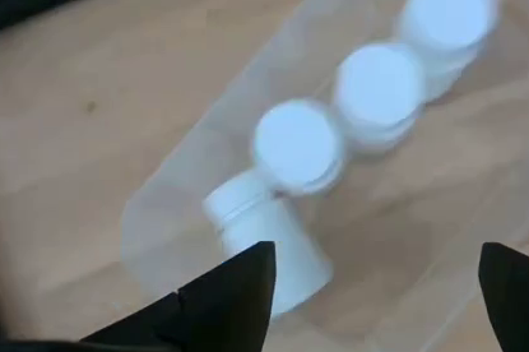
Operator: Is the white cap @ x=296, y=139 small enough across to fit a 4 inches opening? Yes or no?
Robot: Yes.
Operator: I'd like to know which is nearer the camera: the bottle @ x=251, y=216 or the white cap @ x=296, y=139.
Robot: The white cap.
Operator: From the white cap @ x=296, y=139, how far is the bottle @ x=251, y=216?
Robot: 5.2 centimeters.
